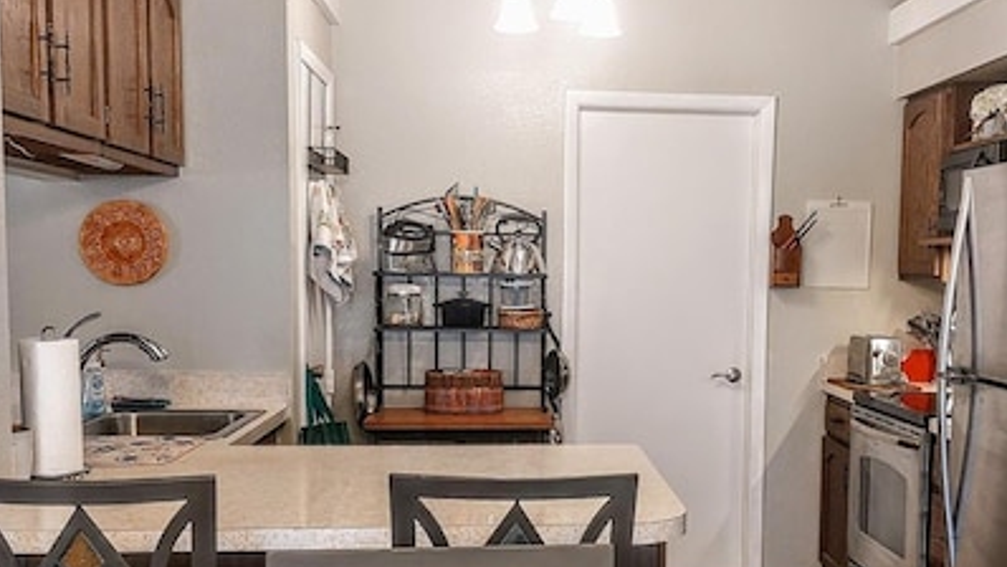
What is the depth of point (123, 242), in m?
2.869
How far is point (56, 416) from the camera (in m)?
1.829
